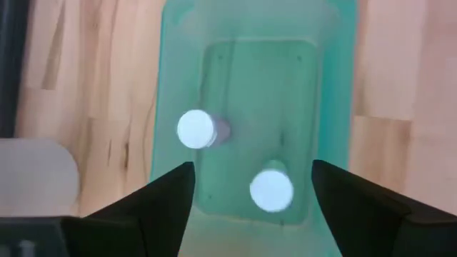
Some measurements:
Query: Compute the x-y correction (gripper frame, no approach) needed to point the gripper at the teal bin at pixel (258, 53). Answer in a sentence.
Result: The alignment correction needed for the teal bin at pixel (258, 53) in the gripper's frame is 1.5 centimetres right and 4.9 centimetres up.
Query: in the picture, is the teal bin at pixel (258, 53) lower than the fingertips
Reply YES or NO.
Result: NO.
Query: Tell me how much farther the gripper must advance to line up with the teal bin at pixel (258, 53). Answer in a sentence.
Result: The teal bin at pixel (258, 53) lies ahead of the gripper tips, along the gripper axis, by 13.0 centimetres.
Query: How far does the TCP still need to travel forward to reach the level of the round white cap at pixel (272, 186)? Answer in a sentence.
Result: The forward distance from the fingertips along the tool axis to the round white cap at pixel (272, 186) is 3.7 centimetres.
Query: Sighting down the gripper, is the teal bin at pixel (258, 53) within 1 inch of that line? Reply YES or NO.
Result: NO
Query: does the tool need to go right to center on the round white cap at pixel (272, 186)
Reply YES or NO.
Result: YES
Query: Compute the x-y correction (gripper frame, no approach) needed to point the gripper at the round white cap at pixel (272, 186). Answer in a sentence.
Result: The alignment correction needed for the round white cap at pixel (272, 186) in the end effector's frame is 1.8 centimetres right and 3.3 centimetres down.
